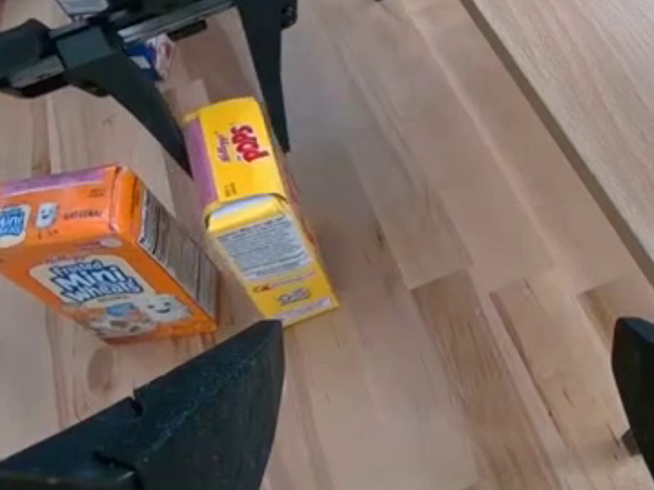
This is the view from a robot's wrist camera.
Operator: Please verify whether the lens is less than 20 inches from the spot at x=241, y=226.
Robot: Yes
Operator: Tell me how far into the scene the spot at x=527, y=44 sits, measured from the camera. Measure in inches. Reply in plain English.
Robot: The distance between the lens and the spot at x=527, y=44 is 9.8 inches.
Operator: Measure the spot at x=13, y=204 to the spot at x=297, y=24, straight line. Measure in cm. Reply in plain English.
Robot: distance from the spot at x=13, y=204 to the spot at x=297, y=24 is roughly 29.8 centimeters
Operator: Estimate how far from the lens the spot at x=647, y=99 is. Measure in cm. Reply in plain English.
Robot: From where the picture was taken, the spot at x=647, y=99 is about 22.0 centimeters away.
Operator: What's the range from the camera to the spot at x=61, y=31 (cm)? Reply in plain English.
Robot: The spot at x=61, y=31 is at a depth of 29.1 centimeters.
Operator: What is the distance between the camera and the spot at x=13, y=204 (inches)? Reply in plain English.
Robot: The distance from the camera to the spot at x=13, y=204 is 11.9 inches.
